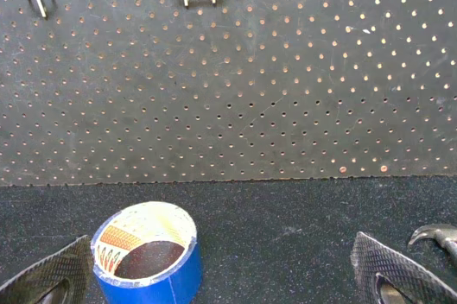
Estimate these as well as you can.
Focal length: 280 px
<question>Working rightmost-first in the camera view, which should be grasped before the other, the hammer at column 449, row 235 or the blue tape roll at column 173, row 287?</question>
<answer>the hammer</answer>
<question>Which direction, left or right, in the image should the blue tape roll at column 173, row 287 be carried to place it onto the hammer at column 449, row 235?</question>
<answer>right</answer>
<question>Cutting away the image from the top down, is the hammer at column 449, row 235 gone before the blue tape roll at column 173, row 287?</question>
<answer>yes</answer>
